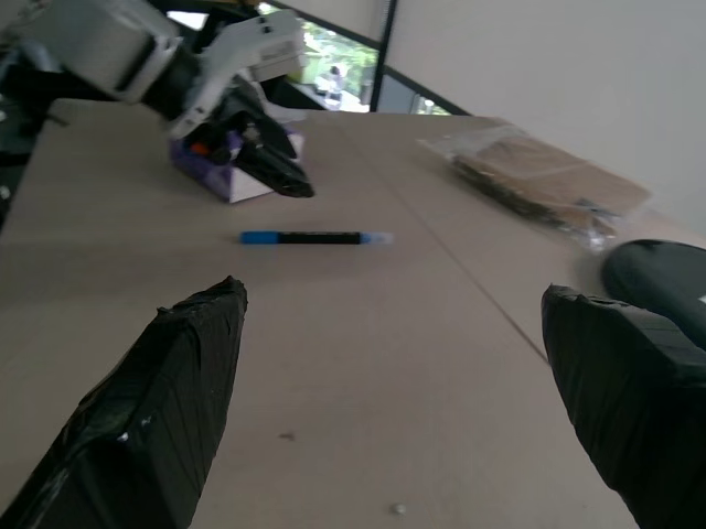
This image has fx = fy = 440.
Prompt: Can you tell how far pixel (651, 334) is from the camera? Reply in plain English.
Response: Pixel (651, 334) is at a depth of 6.9 centimeters.

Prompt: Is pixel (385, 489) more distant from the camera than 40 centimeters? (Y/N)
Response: N

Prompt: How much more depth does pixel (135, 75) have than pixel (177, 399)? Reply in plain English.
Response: Subtracting the depth of pixel (177, 399) from that of pixel (135, 75) gives 19.8 centimeters.

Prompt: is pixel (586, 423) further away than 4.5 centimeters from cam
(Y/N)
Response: Y

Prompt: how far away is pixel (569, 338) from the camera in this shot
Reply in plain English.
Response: Pixel (569, 338) sits 8.6 centimeters from the camera.

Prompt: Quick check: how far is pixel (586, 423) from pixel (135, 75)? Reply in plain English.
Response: The direct distance between pixel (586, 423) and pixel (135, 75) works out to 29.0 centimeters.

